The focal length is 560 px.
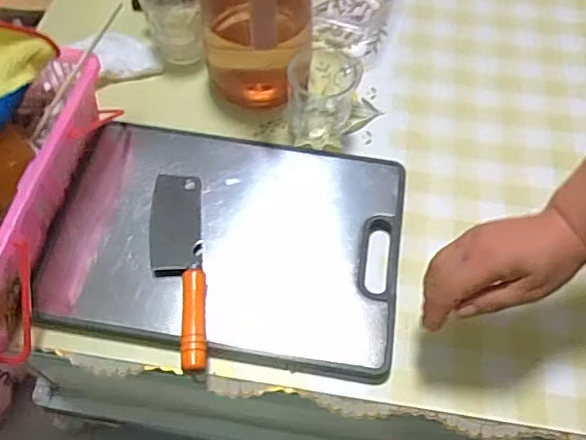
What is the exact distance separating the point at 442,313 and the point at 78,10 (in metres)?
0.71

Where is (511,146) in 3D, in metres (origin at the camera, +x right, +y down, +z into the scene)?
(0.262, -0.088, 0.673)

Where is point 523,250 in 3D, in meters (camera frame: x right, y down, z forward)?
(0.176, 0.023, 0.427)

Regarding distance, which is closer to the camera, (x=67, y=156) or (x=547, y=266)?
(x=547, y=266)

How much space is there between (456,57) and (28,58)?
20.44 inches

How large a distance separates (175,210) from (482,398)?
0.35m

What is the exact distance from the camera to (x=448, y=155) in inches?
26.14

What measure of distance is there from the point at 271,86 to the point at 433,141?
0.21 meters

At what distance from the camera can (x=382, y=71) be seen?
0.72 m

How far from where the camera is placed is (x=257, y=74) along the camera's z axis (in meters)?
0.69

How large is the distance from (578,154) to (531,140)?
5.4 cm

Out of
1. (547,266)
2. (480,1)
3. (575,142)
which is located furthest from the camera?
(480,1)

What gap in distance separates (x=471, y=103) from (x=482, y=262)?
0.34 m

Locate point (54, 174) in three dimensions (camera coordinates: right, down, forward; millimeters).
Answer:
(-245, -47, 577)

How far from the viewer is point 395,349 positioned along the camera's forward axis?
20.81 inches

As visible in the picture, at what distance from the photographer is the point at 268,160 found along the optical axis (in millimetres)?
630

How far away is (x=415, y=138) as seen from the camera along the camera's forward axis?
0.67 m

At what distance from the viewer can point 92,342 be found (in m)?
0.53

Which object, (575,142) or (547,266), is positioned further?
(575,142)

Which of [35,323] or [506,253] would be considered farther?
[35,323]

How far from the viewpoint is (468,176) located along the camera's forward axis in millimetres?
647

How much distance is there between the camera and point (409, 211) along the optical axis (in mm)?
599

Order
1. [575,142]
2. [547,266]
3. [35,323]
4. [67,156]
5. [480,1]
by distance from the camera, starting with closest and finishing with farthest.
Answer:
[547,266], [35,323], [67,156], [575,142], [480,1]
